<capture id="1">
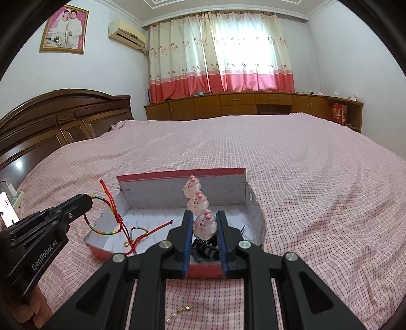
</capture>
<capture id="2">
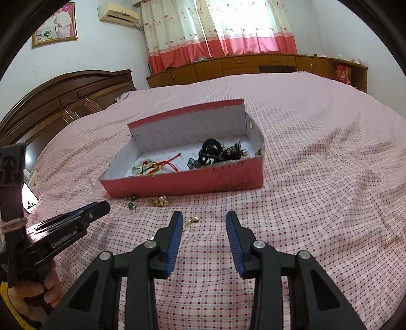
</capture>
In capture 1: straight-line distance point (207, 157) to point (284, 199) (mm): 310
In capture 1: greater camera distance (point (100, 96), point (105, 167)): point (100, 96)
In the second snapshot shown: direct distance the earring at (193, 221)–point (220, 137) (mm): 212
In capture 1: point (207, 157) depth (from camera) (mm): 529
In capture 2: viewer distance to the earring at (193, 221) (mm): 187
